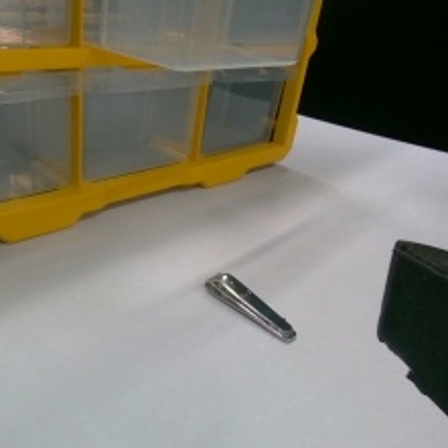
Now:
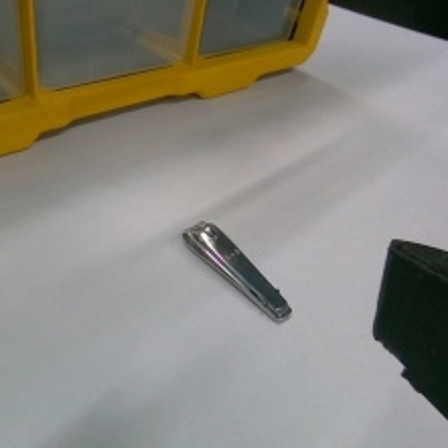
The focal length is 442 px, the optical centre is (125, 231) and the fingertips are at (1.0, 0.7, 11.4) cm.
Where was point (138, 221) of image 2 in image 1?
[167, 276]
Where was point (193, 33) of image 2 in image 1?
[196, 137]
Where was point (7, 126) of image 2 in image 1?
[57, 208]
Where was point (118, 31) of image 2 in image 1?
[134, 138]
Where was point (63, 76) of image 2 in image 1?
[97, 171]
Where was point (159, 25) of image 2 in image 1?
[166, 133]
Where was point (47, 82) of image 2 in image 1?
[87, 175]
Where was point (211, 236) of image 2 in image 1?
[228, 282]
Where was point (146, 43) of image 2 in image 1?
[158, 147]
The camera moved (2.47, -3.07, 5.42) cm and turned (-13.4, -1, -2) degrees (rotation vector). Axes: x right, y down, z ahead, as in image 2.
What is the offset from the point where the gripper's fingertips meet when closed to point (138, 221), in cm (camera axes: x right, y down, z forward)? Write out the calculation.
Match in image 1: (167, 276)
Lens distortion: small
Without the rotation = (167, 276) rotated by (13.4, 1, 2) degrees = (175, 174)
Disparity in y = 174 − 221 = -47 px
Pixels from centre = 174 − 231 = -57 px
Depth = (focal length × move down − pixels from centre × move ahead) / disparity = (442 × (-3.07) − (-57) × 5.42) / (-47) = (-1356.94 − (-308.94)) / (-47) = -1048 / (-47) = 22.3 cm
Right of the camera = (x − centre x) × depth / focal length = (138 − 125) × 22.3 / 442 = 0.7 cm
Down from the camera = (y − centre y) × depth / focal length = (221 − 231) × 22.3 / 442 = -0.5 cm
From the fingertips = (right, down, depth) − fingertips = (0.7, -0.5, 22.3) − (1.0, 0.7, 11.4) = (-0.3, -1.2, 10.9) cm
Would the fingertips close on that exact spot? no
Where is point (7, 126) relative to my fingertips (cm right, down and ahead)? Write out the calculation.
Match in image 1: (57, 208)
Lens distortion: small
Without the rotation = (57, 208) rotated by (13.4, 1, 2) degrees = (65, 99)
Disparity in x = 65 − 7 = 58 px
Pixels from centre = 65 − 125 = -60 px
Depth = (focal length × move right − pixels from centre × move ahead) / disparity = (442 × 2.47 − (-60) × 5.42) / 58 = (1091.74 − (-325.2)) / 58 = 1416.94 / 58 = 24.4 cm
Right of the camera = (x − centre x) × depth / focal length = (7 − 125) × 24.4 / 442 = -6.5 cm
Down from the camera = (y − centre y) × depth / focal length = (126 − 231) × 24.4 / 442 = -5.8 cm
From the fingertips = (right, down, depth) − fingertips = (-6.5, -5.8, 24.4) − (1.0, 0.7, 11.4) = (-7.5, -6.5, 13.0) cm
Would the fingertips close on that exact spot? no
